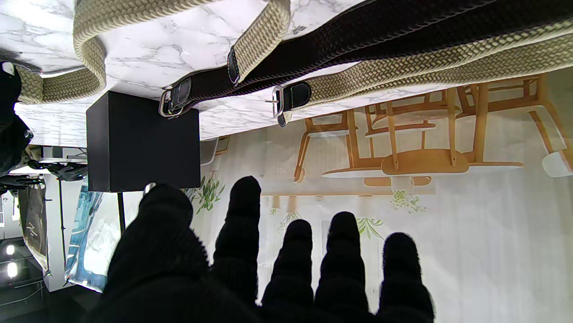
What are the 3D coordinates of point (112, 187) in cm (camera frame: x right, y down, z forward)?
(-24.0, 2.2, 34.7)

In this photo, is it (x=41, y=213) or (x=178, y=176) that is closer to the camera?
(x=178, y=176)

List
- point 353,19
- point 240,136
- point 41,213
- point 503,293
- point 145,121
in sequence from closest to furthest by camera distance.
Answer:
point 353,19, point 145,121, point 503,293, point 240,136, point 41,213

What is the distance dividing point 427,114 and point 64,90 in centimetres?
67.0

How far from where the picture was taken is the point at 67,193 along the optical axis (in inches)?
95.45

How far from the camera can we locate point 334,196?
658mm

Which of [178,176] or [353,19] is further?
[178,176]

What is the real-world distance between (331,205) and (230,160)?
1.368 feet

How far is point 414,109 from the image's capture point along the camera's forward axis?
58.7cm

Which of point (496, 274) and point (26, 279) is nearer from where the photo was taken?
point (496, 274)

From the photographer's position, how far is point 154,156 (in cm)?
39.1

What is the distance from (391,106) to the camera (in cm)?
61.3

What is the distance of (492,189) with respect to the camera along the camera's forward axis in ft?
1.670

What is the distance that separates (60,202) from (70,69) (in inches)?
116.62

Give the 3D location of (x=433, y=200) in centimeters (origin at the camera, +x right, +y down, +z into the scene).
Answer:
(34.6, 6.6, 55.3)

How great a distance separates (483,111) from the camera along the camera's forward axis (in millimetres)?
529

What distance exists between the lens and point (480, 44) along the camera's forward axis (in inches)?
8.23

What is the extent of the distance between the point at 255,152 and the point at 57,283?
3.264m

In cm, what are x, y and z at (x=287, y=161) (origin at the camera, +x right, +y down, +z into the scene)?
(1.8, -3.0, 75.2)

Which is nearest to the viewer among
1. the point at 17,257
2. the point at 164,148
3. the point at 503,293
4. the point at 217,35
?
the point at 217,35

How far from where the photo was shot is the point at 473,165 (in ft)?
1.735

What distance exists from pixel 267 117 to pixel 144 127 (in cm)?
24.2

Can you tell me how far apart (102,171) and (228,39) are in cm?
28.3
